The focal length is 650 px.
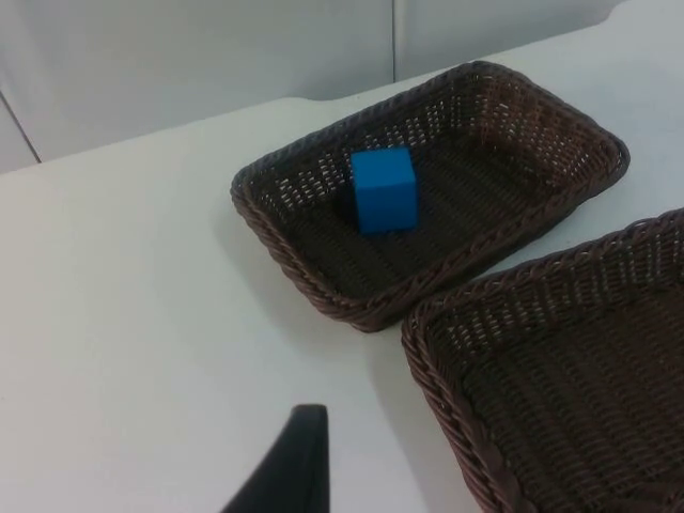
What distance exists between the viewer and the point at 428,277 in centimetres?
45.9

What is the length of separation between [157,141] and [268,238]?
0.859ft

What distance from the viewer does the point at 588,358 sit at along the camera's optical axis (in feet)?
1.553

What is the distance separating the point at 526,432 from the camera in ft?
1.445

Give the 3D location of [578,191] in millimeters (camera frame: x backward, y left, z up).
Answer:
(-504, -178, 59)

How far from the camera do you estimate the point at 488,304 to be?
46.2 centimetres

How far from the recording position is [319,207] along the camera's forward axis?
58.4 cm

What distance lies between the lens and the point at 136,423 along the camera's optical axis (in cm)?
48.1

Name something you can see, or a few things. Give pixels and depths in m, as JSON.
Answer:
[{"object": "blue cube", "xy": [384, 189], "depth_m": 0.522}]

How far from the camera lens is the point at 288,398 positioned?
0.485 m

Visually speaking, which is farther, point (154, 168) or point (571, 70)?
point (571, 70)

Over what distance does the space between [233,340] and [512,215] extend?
257 mm

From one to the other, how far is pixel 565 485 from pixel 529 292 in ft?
0.429

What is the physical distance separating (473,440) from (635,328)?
0.179 metres

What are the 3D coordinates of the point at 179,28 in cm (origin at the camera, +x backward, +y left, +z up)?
(-62.5, 15.7, 22.8)

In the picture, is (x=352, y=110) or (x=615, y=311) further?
(x=352, y=110)

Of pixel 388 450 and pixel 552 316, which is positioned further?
pixel 552 316

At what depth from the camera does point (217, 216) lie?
0.611m
